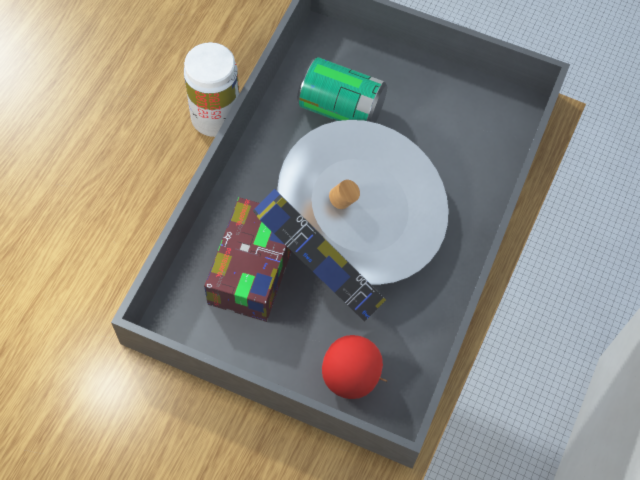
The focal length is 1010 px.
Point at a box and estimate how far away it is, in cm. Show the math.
Location: (247, 265)
Endpoints: (219, 248), (284, 271)
Size in pixels = √((284 − 219)² + (271 − 248)²) = 69 px
Physical size ≈ 8.9 cm
Depth = focal length × physical size / size in pixels = 1010 × 8.9 / 69 = 130.3 cm
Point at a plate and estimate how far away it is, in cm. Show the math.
Location: (386, 203)
Endpoints: (310, 131), (433, 254)
Size in pixels = √((433 − 310)² + (254 − 131)²) = 174 px
Physical size ≈ 23.2 cm
Depth = focal length × physical size / size in pixels = 1010 × 23.2 / 174 = 134.7 cm
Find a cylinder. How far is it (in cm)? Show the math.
Location: (344, 194)
Endpoints: (332, 203), (357, 185)
Size in pixels = √((357 − 332)² + (203 − 185)²) = 31 px
Physical size ≈ 4.1 cm
Depth = focal length × physical size / size in pixels = 1010 × 4.1 / 31 = 133.6 cm
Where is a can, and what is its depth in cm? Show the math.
Location: (340, 92)
Endpoints: (302, 79), (381, 108)
Size in pixels = √((381 − 302)² + (108 − 79)²) = 84 px
Physical size ≈ 11.6 cm
Depth = focal length × physical size / size in pixels = 1010 × 11.6 / 84 = 139.5 cm
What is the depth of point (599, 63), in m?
2.504
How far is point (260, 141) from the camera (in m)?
1.426
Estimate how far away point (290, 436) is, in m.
1.242
